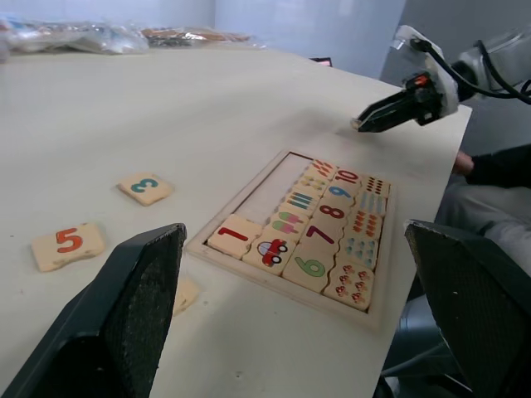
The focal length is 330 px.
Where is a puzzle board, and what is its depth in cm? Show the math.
Location: (307, 230)
Endpoints: (229, 202), (388, 257)
Apparent size = √((388 - 229)² + (257 - 202)²) = 168 px
True size ≈ 13.0 cm
Distance = focal length × true size / apparent size = 330 × 13.0 / 168 = 25.5 cm
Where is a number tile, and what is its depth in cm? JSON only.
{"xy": [80, 242], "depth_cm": 20.3}
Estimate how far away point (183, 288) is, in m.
0.19
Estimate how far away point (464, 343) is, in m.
0.07
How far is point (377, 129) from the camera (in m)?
0.43
